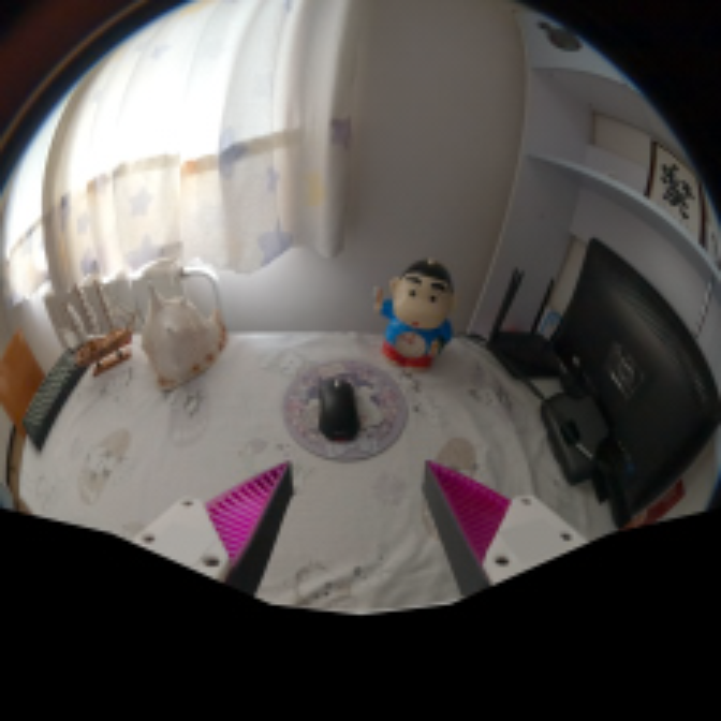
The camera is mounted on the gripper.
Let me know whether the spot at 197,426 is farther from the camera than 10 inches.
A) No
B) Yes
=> B)
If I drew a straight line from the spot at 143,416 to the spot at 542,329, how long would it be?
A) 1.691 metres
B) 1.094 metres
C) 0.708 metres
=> B)
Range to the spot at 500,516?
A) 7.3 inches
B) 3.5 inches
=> B)
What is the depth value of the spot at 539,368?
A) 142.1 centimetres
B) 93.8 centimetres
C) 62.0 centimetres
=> C)
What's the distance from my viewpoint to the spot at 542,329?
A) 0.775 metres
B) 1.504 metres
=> A)
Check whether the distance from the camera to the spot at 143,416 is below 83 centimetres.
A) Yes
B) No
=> A)
